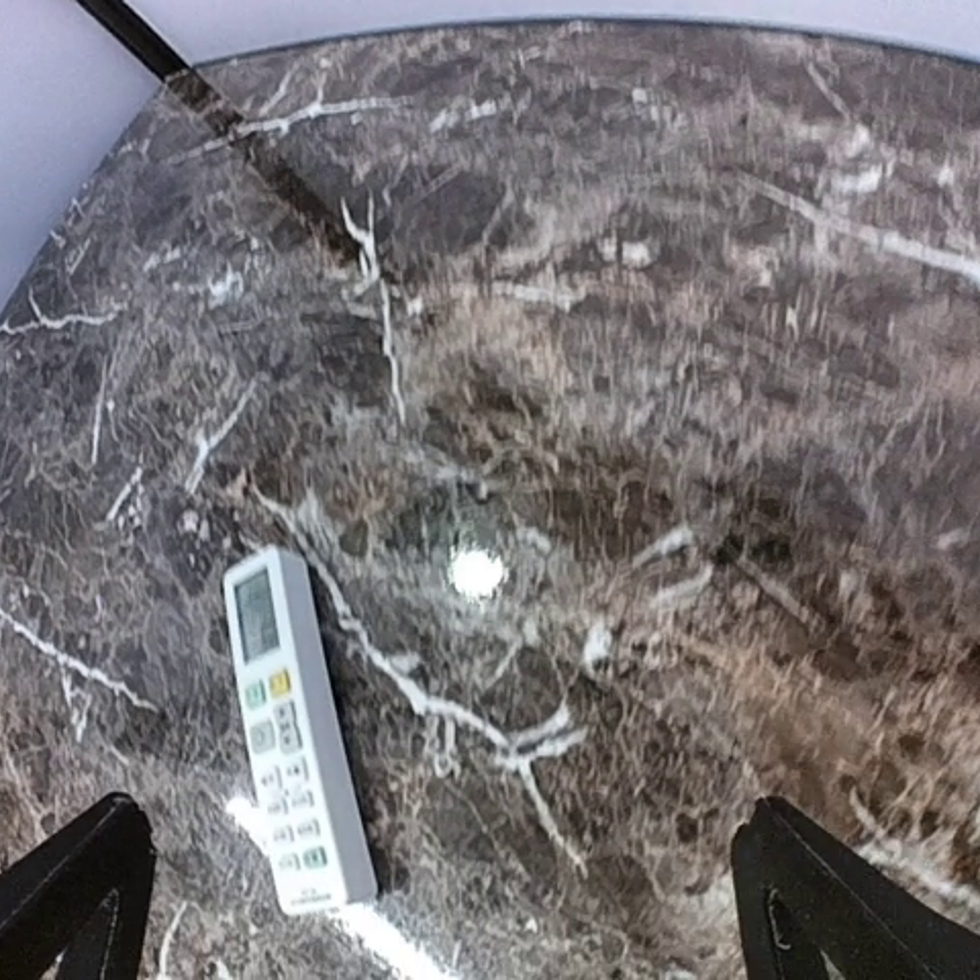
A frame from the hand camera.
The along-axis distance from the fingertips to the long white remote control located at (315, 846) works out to 0.089 metres.
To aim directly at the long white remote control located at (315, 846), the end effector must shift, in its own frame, down.
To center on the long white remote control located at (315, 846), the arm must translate left.
